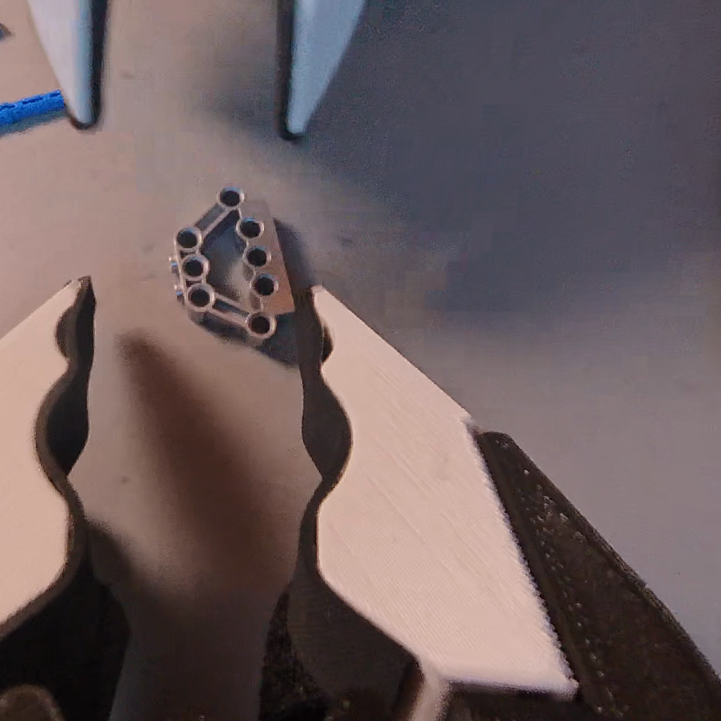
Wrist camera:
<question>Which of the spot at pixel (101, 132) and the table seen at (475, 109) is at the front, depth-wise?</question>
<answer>spot at pixel (101, 132)</answer>
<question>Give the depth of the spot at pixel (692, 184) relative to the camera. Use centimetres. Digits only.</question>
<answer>20</answer>
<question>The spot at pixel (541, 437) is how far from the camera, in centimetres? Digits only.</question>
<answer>17</answer>
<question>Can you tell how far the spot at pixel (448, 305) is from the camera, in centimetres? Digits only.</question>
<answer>18</answer>
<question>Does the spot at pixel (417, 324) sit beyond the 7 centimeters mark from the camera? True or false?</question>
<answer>True</answer>
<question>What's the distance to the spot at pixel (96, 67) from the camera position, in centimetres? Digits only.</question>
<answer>12</answer>
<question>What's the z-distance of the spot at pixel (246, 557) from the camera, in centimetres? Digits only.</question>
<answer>14</answer>
